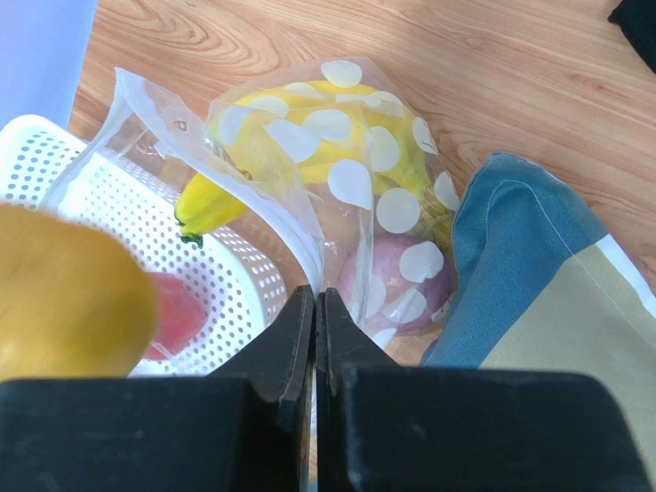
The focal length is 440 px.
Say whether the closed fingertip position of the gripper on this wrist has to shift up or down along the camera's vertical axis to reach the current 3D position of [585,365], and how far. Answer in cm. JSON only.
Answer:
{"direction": "down", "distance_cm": 4.1}

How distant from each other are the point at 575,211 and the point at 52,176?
20.45 inches

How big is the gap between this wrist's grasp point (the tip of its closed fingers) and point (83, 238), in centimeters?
7.2

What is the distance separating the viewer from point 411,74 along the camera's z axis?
33.6 centimetres

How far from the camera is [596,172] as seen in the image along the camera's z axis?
29.4 centimetres

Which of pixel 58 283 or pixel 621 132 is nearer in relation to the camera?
pixel 58 283

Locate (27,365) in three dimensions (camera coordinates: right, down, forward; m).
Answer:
(-0.071, 0.028, 0.101)

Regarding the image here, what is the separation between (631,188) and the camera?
0.942 ft

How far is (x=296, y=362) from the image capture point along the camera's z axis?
0.083 metres

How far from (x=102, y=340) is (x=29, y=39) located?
52.6 cm

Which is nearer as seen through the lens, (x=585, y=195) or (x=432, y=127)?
(x=585, y=195)

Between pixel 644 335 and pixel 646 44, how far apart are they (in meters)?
0.170

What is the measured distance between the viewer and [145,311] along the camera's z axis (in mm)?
126

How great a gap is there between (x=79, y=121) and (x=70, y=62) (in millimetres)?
94

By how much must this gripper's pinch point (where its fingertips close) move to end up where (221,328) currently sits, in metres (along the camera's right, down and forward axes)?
(-0.100, 0.065, 0.282)

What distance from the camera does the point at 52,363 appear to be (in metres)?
0.104

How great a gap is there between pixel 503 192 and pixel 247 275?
0.178 metres

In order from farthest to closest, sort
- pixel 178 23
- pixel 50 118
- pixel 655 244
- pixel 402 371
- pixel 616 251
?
pixel 50 118 > pixel 178 23 > pixel 655 244 > pixel 616 251 > pixel 402 371

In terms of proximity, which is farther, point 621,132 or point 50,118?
point 50,118

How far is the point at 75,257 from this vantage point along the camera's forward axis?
0.380 ft

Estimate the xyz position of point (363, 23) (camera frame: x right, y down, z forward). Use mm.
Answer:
(28, -176, 347)

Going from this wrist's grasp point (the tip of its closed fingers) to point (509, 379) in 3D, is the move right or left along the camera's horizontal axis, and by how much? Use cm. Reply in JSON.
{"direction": "right", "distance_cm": 2.0}

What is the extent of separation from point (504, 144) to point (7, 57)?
1.715ft

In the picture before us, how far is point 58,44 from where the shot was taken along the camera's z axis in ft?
1.659

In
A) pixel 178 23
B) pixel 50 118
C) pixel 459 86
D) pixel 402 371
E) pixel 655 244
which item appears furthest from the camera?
pixel 50 118

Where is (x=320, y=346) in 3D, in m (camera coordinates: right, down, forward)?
(-0.002, 0.021, 0.094)

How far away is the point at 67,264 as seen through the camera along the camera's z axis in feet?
0.372
